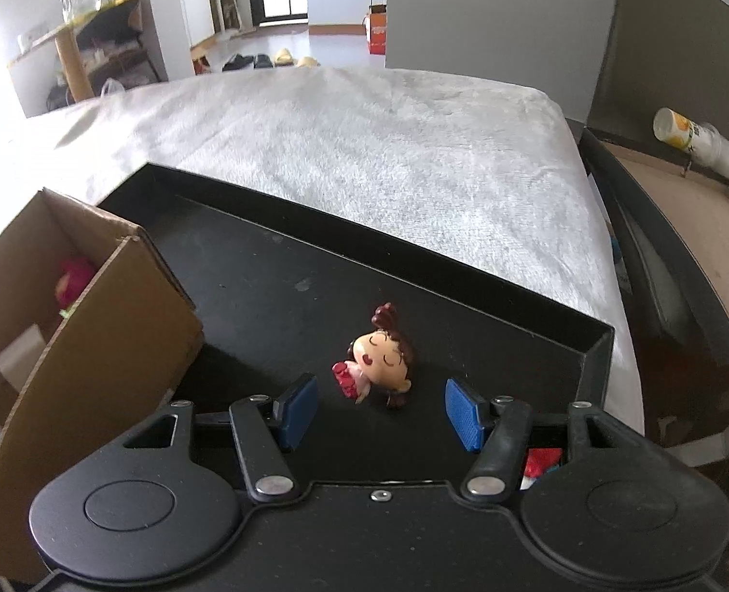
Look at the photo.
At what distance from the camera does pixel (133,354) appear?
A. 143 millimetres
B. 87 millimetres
A.
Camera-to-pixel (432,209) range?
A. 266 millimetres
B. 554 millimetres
A.
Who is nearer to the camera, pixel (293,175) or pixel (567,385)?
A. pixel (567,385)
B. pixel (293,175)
A.
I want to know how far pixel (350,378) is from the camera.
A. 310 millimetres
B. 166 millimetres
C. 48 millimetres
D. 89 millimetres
B.
